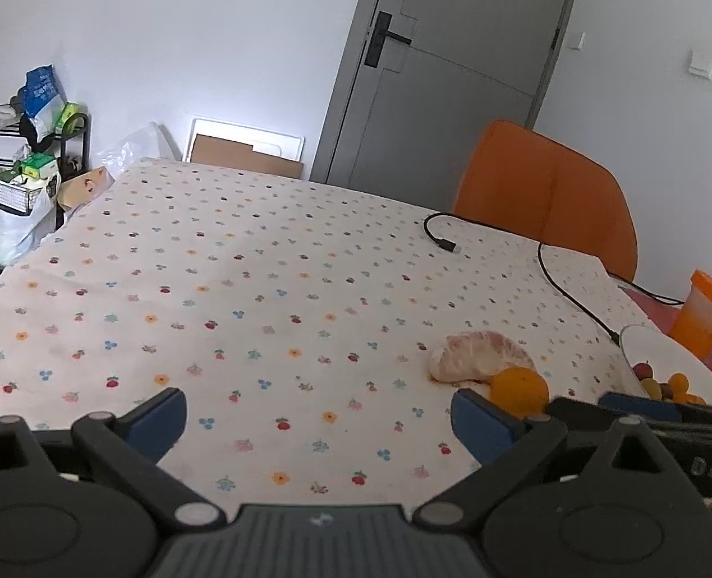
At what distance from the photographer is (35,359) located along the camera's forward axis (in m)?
0.168

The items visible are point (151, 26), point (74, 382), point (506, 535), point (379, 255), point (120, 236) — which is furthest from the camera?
point (151, 26)

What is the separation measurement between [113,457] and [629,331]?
1.351 ft

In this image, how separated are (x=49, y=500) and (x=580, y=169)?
95.3 centimetres

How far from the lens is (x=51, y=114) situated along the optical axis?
1199mm

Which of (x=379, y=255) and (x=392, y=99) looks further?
(x=392, y=99)

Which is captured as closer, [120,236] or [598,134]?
[120,236]

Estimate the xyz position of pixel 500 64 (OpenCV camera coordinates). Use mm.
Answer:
(622, -939, 1500)

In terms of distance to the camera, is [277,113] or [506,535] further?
[277,113]

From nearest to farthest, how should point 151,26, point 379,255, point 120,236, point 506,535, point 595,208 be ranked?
point 506,535 → point 120,236 → point 379,255 → point 595,208 → point 151,26

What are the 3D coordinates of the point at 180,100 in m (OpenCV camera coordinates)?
(-0.681, -0.758, 1.435)

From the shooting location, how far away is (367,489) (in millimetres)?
178

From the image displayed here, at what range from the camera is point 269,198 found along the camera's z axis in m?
0.429

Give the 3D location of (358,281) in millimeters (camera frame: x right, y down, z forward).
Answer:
(2, -6, 332)

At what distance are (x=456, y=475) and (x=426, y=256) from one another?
0.824 feet

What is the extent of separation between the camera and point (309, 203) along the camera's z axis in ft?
1.462

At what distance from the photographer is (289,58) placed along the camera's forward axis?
1.421 meters

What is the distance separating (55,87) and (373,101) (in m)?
1.334

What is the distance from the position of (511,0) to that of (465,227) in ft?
4.830

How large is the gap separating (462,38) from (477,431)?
173.1cm

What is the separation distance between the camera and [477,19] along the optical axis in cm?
138.8

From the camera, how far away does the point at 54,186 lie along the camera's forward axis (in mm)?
1189

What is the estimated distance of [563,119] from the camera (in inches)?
57.12
